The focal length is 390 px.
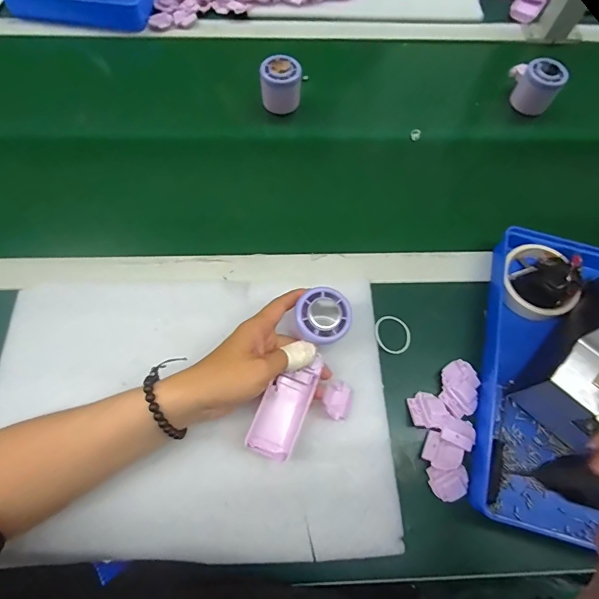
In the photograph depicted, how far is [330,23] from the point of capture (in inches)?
25.94

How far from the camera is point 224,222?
0.966 m

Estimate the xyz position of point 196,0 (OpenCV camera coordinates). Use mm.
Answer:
(-172, -497, 655)

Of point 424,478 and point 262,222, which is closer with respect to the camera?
point 424,478

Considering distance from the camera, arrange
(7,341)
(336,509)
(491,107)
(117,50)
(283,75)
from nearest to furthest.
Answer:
(336,509) < (7,341) < (283,75) < (491,107) < (117,50)

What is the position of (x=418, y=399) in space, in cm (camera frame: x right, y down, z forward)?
(12.6, 10.5, 41.3)

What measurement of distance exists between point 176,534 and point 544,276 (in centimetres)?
47.3

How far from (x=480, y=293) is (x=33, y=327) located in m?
0.509

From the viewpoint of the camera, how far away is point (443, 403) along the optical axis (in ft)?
1.344

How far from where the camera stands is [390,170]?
68.2 centimetres

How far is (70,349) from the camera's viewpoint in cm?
42.3

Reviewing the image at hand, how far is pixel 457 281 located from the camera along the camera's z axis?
477mm

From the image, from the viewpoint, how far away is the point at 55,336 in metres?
0.426

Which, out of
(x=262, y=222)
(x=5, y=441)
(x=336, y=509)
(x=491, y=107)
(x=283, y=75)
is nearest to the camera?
(x=5, y=441)

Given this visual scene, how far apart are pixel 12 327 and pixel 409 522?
1.499ft

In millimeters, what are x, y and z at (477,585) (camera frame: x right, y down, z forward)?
(288, 462, 635)

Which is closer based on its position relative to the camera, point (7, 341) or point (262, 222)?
point (7, 341)

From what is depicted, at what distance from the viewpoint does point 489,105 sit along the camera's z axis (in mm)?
627

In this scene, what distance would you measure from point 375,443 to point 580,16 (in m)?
0.748

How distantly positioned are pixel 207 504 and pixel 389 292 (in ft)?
0.976

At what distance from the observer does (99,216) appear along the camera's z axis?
958 millimetres

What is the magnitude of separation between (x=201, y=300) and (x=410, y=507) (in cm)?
30.7

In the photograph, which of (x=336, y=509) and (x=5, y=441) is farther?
(x=336, y=509)
